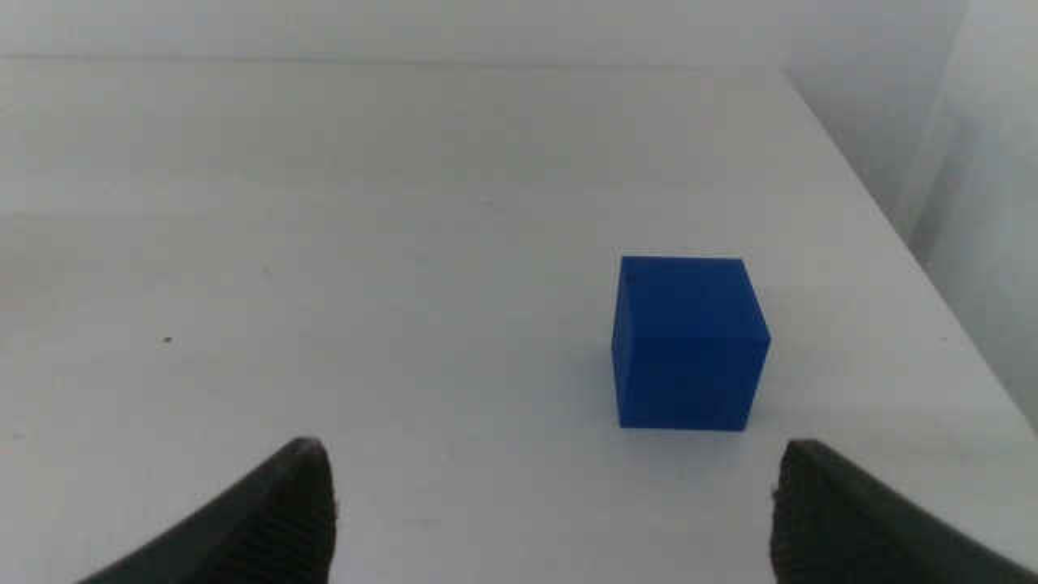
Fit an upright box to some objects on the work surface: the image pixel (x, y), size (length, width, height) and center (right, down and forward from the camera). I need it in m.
- blue cube: [691, 336], [0.054, 0.045, 0.055], [0.066, 0.024, 0.304] m

